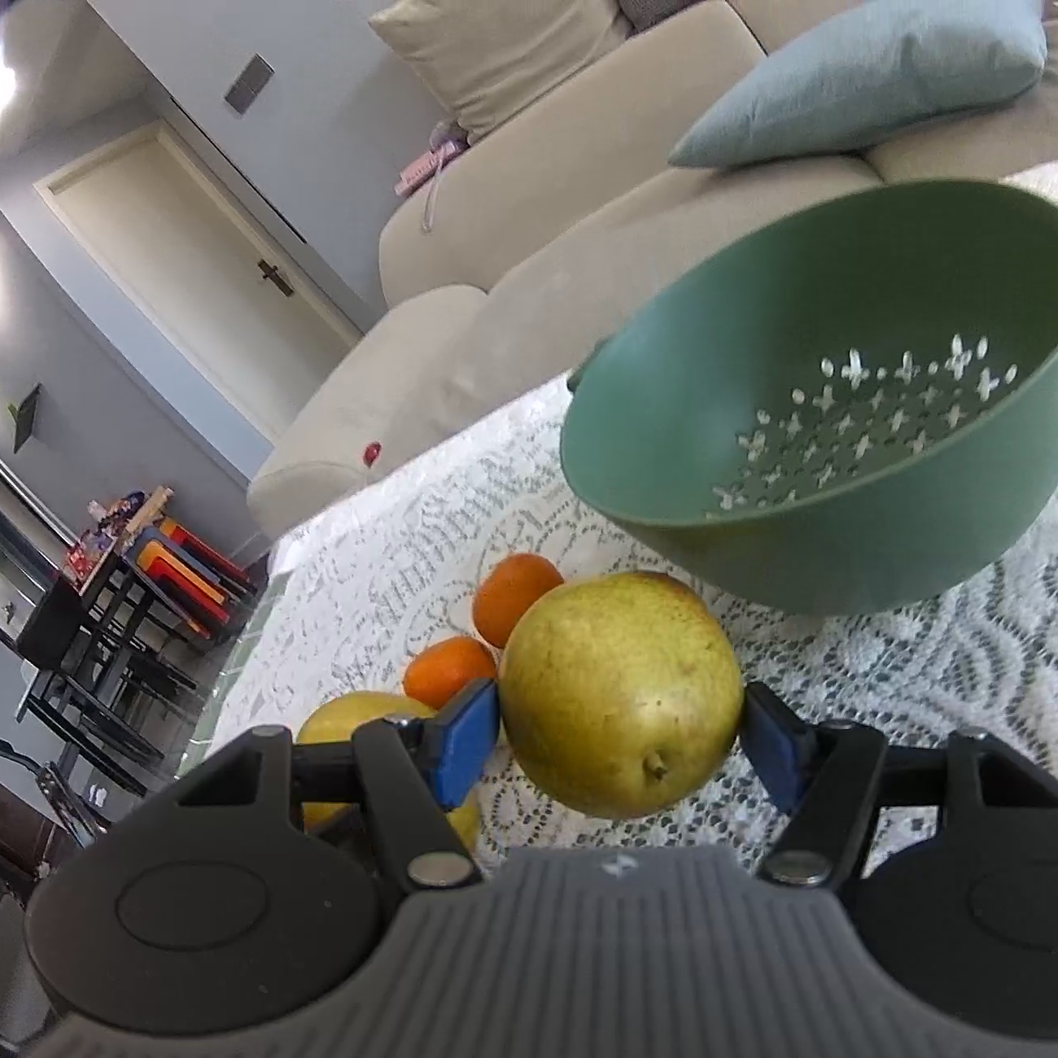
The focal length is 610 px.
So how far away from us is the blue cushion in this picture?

I'd say 40 centimetres.

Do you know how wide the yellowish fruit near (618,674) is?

roughly 5 centimetres

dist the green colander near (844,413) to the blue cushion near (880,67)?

~44 centimetres

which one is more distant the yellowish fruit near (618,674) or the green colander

The green colander is further away.

